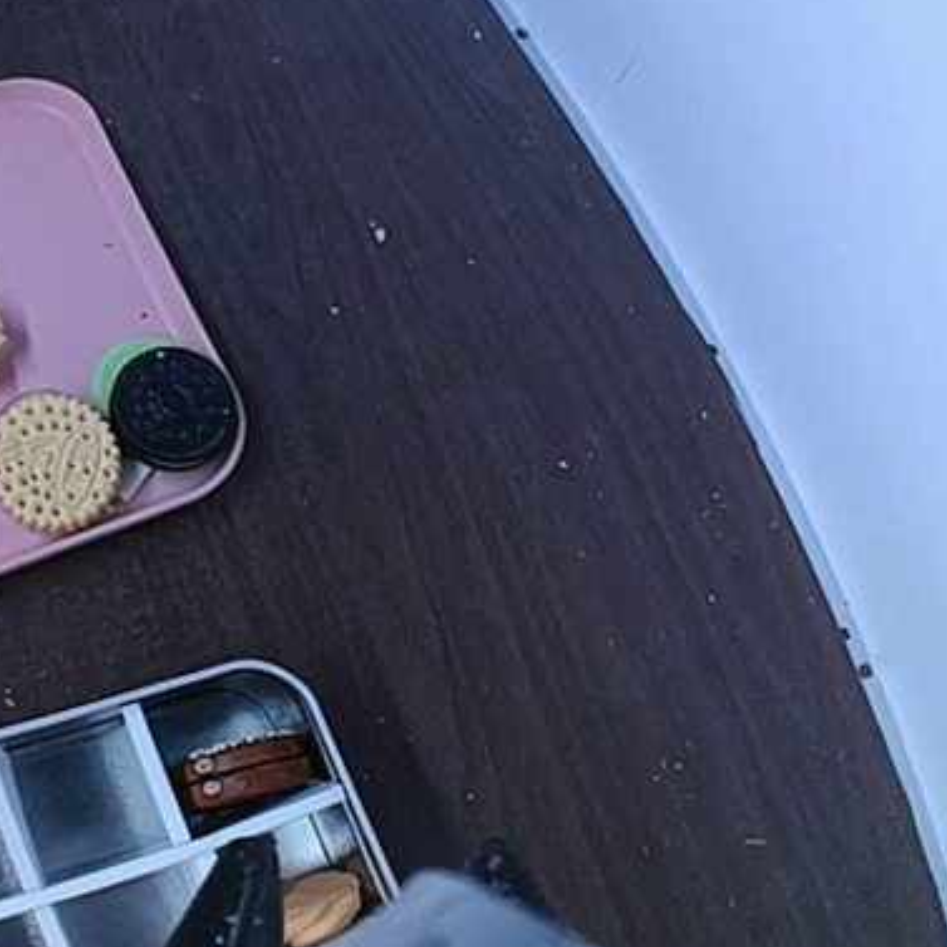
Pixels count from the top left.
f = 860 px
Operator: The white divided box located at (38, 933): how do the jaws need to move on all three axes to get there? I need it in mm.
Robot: left: 87, down: 114 and forward: 55
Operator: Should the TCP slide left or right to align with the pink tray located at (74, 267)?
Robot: left
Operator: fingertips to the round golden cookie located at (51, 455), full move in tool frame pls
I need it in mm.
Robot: left: 105, down: 35 and forward: 185
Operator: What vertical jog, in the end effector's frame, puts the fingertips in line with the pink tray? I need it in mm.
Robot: up: 10
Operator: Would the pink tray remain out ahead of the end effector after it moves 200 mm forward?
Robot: yes
